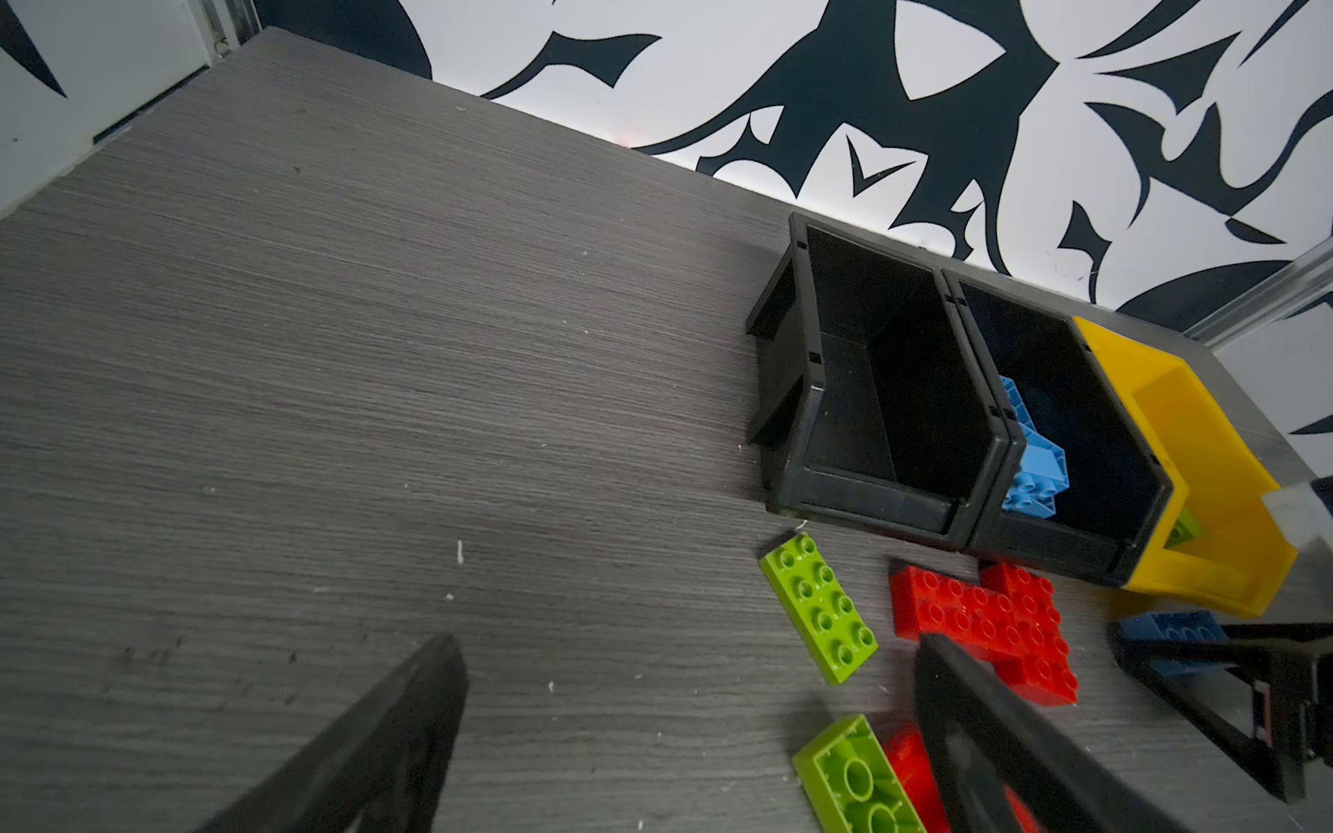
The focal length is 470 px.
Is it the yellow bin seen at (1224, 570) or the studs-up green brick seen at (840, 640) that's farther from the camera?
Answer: yellow bin
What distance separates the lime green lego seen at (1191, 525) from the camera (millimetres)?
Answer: 342
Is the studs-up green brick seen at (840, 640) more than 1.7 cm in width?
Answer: yes
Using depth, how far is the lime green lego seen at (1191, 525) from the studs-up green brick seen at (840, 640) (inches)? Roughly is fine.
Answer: 12
